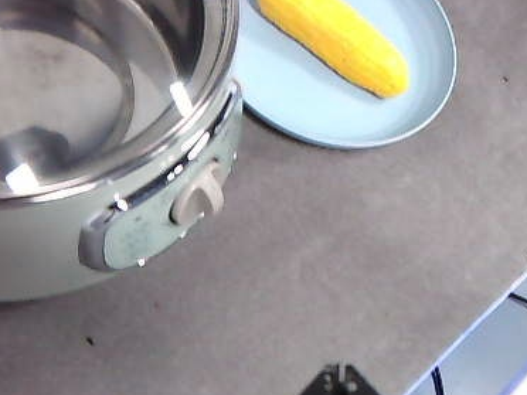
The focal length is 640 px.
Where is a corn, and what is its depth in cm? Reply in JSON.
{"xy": [295, 0], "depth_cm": 47.1}
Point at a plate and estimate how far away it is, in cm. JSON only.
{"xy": [292, 89], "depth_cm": 47.8}
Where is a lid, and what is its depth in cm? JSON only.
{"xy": [34, 78], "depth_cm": 38.9}
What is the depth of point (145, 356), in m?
0.388
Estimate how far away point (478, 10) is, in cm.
56.8
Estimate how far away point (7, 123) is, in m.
0.378
